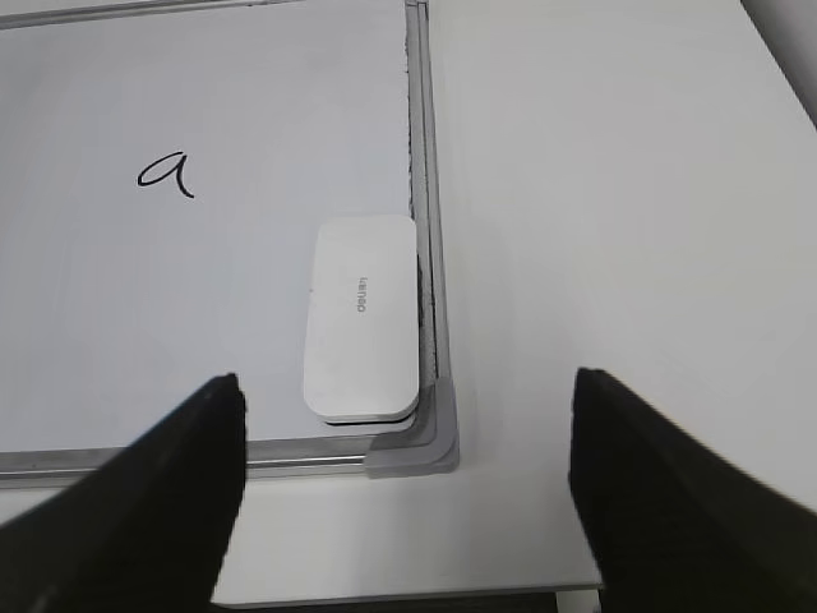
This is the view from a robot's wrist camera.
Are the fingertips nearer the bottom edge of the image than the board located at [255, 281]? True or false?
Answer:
true
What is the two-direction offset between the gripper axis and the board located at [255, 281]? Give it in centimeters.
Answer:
left by 9.0 centimeters, down by 9.0 centimeters
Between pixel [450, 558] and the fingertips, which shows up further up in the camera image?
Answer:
the fingertips
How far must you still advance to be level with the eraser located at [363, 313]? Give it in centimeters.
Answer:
~21.4 centimeters
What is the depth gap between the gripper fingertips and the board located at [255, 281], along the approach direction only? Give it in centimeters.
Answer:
~26.5 centimeters
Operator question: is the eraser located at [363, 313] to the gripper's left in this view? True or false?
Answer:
true
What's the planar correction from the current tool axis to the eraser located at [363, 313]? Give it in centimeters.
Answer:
left by 2.0 centimeters, down by 8.7 centimeters
